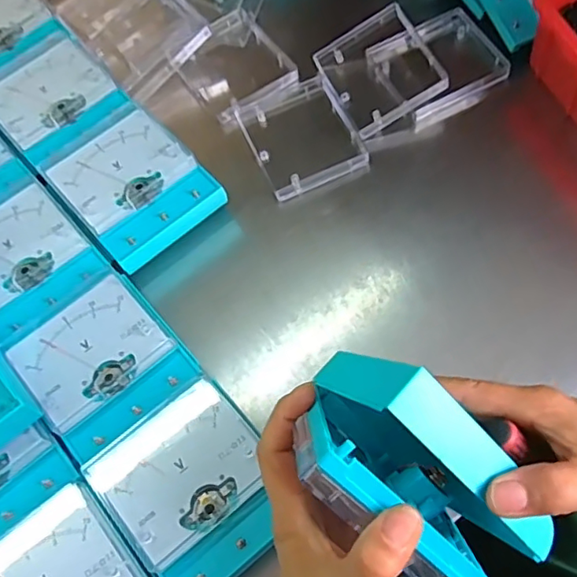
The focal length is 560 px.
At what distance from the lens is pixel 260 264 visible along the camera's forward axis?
1.498 ft

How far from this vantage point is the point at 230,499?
337 mm

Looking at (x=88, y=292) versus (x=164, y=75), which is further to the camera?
(x=164, y=75)

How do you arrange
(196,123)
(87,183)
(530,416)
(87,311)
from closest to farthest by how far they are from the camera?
(530,416)
(87,311)
(87,183)
(196,123)

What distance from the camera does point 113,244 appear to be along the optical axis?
44.8cm

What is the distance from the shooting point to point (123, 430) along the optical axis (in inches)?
14.71

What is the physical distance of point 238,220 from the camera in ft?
1.576

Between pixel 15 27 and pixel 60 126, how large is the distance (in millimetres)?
131

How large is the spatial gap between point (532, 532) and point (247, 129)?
1.324 feet

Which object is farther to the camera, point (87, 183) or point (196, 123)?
point (196, 123)

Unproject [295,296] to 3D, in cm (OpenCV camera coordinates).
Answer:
(0.8, 1.0, 43.5)

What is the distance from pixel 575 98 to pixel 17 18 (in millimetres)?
493

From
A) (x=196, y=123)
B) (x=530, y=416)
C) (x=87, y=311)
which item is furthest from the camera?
(x=196, y=123)

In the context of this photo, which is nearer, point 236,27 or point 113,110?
point 113,110

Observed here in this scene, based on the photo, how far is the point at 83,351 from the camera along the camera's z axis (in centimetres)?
40.4

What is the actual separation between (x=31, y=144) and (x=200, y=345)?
225 millimetres

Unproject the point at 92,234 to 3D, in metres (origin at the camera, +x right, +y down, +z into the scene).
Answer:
(-0.143, -0.034, 0.454)

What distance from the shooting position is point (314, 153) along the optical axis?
50.0cm

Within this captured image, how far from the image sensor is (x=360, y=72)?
1.787 ft

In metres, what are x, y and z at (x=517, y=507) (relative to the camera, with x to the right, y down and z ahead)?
(0.097, 0.093, 0.214)

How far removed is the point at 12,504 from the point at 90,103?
0.331 m

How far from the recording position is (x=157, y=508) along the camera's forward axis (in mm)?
338

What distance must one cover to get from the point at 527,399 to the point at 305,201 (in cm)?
27.1
